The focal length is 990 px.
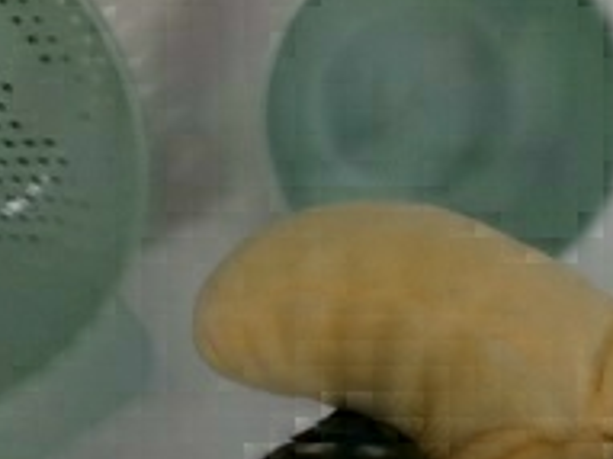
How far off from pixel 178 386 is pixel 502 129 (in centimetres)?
15.7

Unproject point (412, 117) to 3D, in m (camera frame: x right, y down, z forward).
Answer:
(0.039, -0.041, 0.367)

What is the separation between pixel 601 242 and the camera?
0.380m

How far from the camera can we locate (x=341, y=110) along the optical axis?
0.365 m

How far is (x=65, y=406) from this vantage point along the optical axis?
37.7 centimetres

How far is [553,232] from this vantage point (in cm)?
36.7

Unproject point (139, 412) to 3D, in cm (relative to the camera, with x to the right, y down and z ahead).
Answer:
(-6.4, 7.1, 37.9)

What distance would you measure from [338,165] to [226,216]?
0.047 metres

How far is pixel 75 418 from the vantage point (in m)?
0.378

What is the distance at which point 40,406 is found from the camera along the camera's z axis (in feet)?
1.237

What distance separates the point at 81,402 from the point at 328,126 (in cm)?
14.1

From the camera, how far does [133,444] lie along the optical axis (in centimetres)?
37.9

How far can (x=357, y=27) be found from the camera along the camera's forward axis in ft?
1.180

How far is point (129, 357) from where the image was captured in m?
0.377

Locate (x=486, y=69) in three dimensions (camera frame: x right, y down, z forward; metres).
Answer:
(0.066, -0.059, 0.365)
